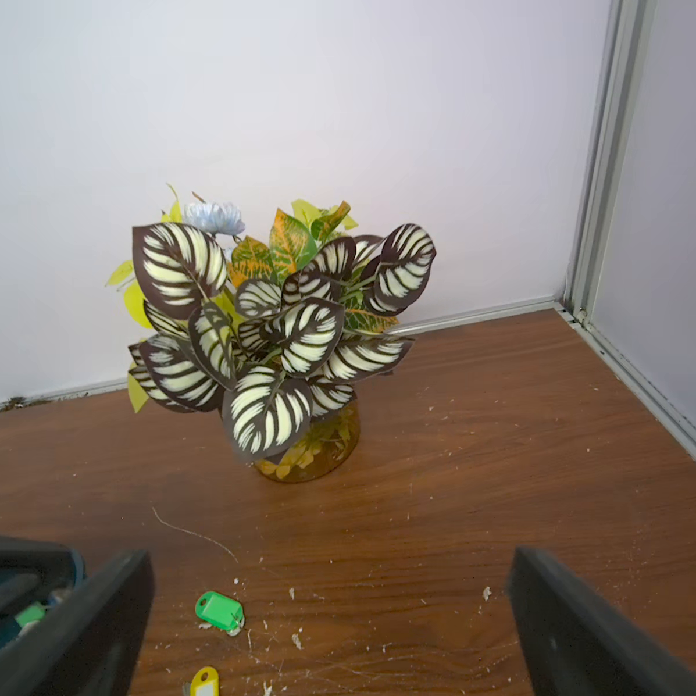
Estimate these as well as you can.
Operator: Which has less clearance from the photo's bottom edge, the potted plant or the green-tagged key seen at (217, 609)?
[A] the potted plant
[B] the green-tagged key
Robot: B
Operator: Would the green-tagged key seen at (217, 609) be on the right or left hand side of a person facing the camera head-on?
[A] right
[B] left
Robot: A
